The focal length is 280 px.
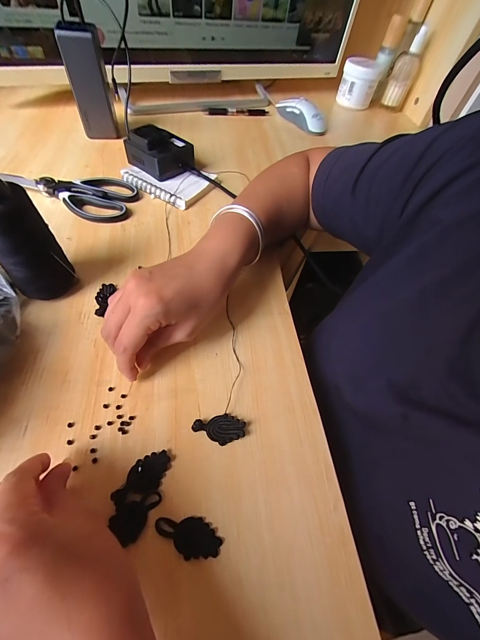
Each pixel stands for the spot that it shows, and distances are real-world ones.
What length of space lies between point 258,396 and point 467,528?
0.510 feet

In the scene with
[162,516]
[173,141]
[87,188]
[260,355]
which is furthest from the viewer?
[173,141]

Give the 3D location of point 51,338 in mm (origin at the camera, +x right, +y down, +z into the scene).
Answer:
(-176, 17, 260)

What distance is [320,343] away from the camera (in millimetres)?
307

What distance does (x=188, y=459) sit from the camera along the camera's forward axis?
21.5cm

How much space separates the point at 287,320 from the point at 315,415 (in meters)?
0.102

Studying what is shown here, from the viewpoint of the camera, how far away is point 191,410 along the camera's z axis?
0.777ft

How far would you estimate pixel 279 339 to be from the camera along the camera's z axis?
0.288 meters

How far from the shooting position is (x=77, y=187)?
37.3cm

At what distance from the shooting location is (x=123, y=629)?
12.1 cm

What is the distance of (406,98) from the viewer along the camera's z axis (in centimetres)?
67.8

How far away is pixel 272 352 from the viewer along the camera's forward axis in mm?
278

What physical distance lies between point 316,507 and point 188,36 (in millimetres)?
771

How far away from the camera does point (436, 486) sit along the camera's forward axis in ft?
0.610

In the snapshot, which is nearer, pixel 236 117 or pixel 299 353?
pixel 299 353

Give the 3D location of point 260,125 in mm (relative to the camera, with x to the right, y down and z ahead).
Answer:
(44, -414, 591)

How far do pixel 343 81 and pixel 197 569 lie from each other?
36.36 inches

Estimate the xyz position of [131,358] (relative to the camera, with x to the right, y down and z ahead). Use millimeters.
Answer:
(-83, 30, 214)

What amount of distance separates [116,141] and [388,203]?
456 mm

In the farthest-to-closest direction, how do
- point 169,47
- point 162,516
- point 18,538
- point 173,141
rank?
point 169,47 → point 173,141 → point 162,516 → point 18,538

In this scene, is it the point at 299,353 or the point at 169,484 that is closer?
the point at 169,484

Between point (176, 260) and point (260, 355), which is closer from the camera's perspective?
point (176, 260)

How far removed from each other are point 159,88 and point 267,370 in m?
0.635
